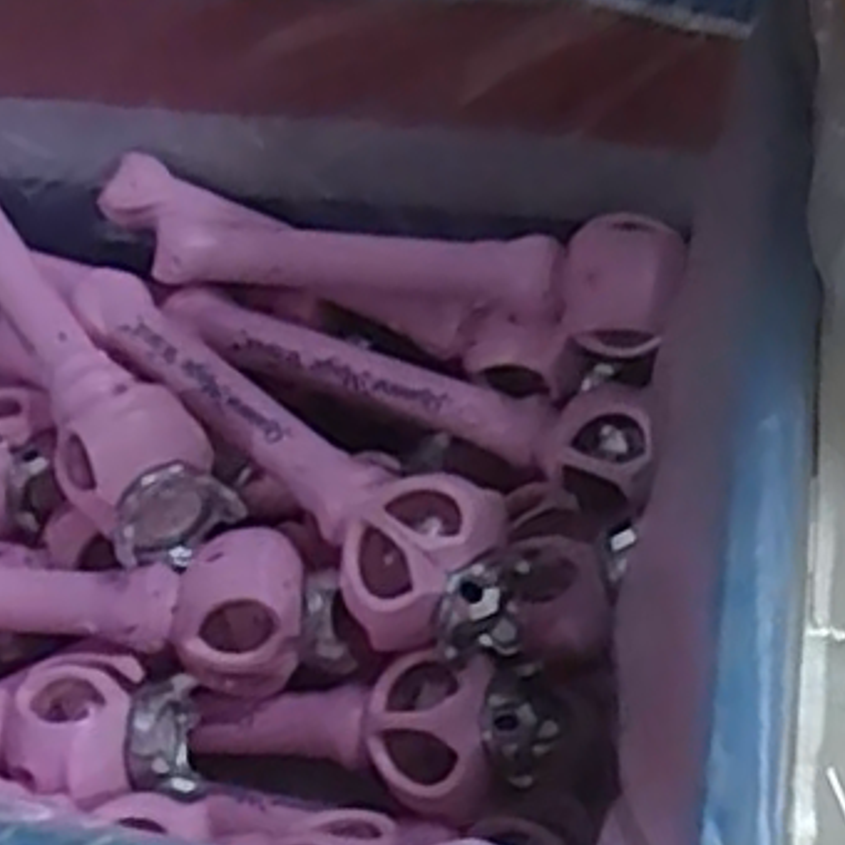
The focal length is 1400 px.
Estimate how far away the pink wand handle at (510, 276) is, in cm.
88.8
